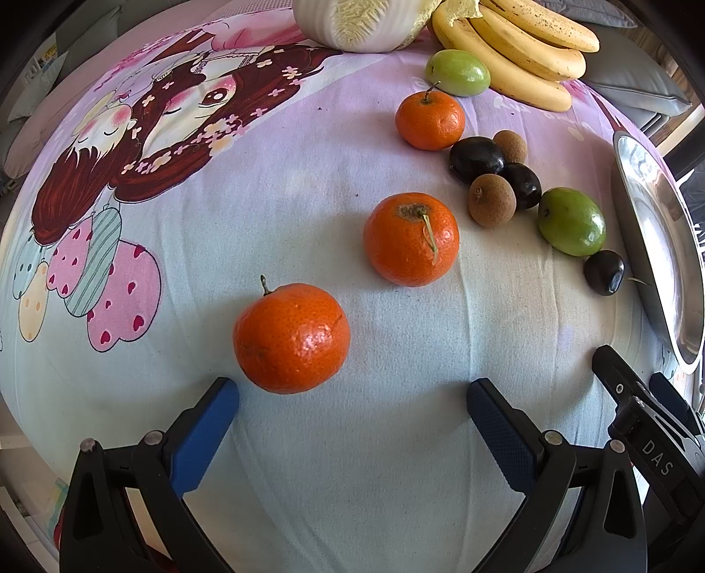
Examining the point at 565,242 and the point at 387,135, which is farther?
the point at 387,135

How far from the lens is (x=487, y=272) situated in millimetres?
114

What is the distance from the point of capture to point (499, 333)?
0.353ft

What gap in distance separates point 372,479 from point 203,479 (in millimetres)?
76

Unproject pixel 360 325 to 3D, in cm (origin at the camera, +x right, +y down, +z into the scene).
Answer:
(0.4, 0.9, 10.7)

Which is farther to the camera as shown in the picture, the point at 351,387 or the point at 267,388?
the point at 351,387

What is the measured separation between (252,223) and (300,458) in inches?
4.13

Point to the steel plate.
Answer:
(652,229)

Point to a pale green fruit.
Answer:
(458, 73)

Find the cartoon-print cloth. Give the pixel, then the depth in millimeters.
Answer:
[273,212], 117 millimeters

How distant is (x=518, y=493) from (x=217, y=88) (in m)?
0.320

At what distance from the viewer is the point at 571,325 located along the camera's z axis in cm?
10.9

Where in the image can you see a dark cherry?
(605, 272)

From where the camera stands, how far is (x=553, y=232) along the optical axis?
4.28 inches

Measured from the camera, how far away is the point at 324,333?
3.10 inches

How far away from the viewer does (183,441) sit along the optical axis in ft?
0.199

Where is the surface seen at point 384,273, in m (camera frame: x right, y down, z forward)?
(0.013, -0.011, 0.100)

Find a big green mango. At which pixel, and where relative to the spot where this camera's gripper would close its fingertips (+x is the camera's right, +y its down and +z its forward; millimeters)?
[572,221], offset (111, -75, -33)

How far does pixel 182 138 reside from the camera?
13.0 cm

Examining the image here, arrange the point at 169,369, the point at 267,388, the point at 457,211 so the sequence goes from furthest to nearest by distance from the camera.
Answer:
the point at 457,211 > the point at 169,369 > the point at 267,388

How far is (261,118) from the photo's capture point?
5.13 inches

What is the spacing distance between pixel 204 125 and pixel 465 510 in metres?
0.265
